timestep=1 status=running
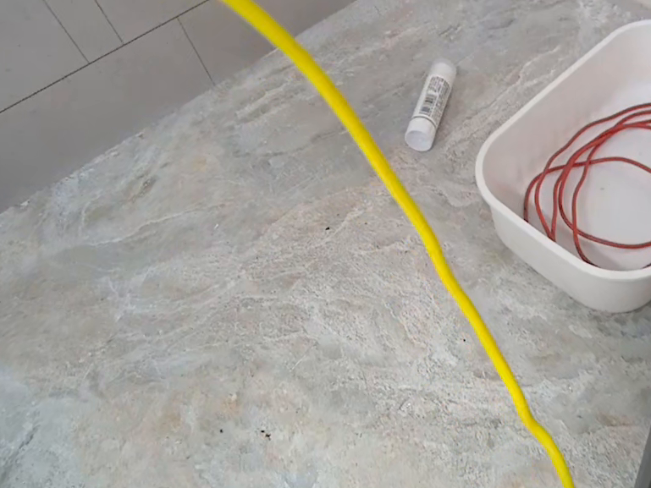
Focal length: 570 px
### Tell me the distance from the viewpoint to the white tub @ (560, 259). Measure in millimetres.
344

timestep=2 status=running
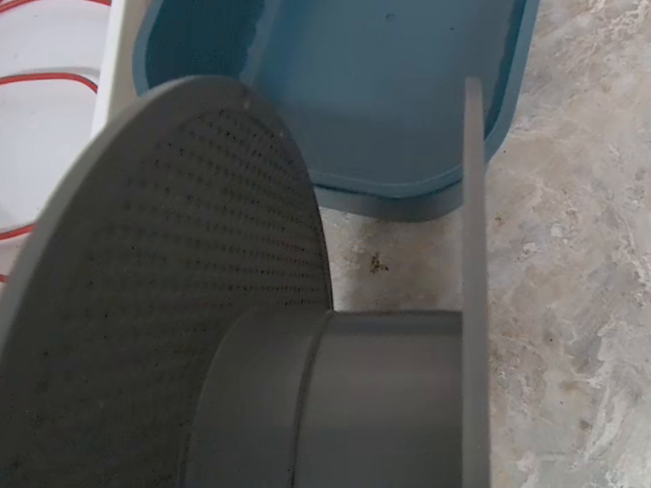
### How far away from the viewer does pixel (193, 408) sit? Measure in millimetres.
130

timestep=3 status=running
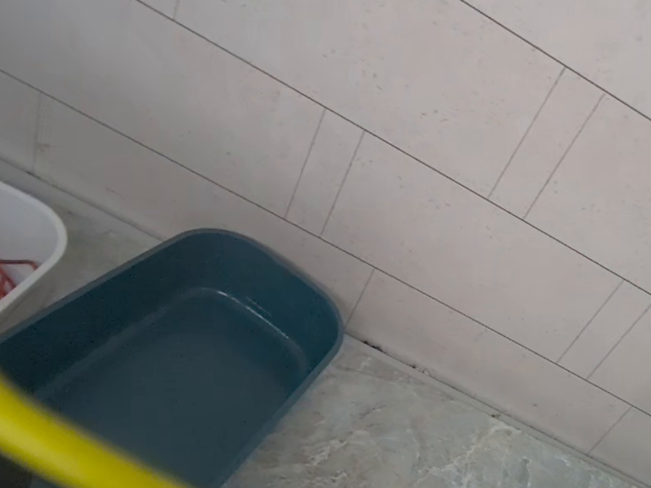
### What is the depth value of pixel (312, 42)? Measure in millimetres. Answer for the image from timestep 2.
329

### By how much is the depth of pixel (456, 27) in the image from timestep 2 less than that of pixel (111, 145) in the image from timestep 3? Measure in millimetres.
299

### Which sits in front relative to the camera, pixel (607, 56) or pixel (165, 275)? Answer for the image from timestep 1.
pixel (607, 56)

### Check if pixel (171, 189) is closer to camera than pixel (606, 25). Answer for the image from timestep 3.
No.

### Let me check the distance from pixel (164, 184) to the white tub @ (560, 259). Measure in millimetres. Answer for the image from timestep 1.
383

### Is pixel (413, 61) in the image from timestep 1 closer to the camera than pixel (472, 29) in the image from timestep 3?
No.

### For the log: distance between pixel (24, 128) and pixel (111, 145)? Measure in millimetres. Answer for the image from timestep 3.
83

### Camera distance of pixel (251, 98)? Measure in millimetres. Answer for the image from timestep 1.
630

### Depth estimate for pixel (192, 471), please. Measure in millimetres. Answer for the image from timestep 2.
125

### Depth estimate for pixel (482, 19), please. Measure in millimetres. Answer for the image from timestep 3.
424

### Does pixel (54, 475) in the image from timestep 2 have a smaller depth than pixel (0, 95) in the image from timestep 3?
Yes.

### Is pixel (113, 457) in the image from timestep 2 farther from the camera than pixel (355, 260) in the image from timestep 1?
No.

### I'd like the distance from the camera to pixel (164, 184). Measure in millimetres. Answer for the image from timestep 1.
589

